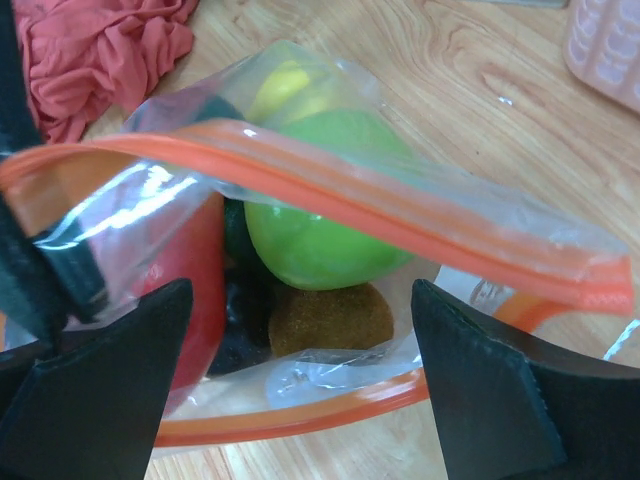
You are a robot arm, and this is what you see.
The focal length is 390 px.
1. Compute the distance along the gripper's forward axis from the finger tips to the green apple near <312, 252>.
11 millimeters
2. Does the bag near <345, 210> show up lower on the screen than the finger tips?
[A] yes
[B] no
B
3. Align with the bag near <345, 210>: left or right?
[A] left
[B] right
B
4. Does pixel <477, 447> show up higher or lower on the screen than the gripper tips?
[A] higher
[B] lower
B
